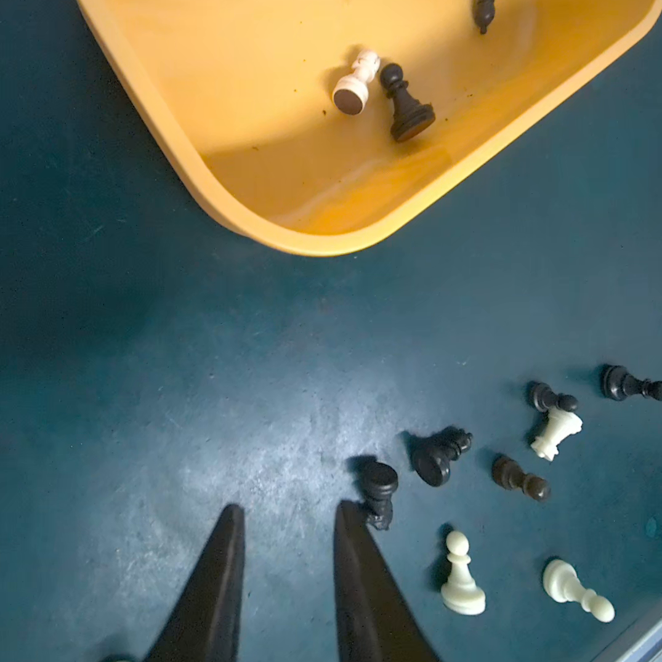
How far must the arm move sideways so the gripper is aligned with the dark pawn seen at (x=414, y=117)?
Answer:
right: 5.8 cm
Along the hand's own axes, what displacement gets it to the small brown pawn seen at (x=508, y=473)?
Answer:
right: 12.1 cm, then down: 9.3 cm, then forward: 10.0 cm
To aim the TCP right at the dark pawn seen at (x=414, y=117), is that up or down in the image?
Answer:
up
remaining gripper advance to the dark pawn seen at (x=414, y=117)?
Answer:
14.3 cm
